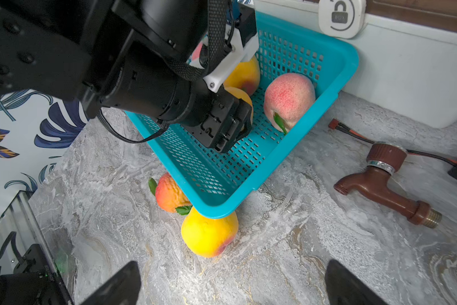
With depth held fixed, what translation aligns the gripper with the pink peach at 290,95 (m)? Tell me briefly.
Jog 0.075 metres to the right and 0.052 metres up.
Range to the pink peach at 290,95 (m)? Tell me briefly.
Looks like 0.258 metres.
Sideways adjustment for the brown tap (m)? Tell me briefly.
About 0.188 metres to the right, I think.
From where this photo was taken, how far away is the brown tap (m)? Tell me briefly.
The brown tap sits about 0.236 metres away.
